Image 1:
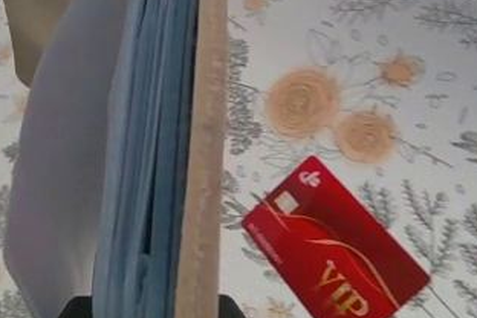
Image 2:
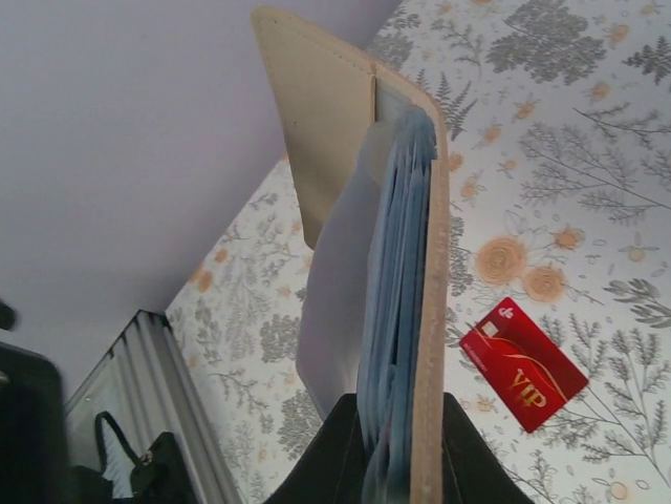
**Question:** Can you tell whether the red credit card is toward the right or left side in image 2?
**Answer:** right

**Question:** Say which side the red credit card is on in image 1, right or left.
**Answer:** right

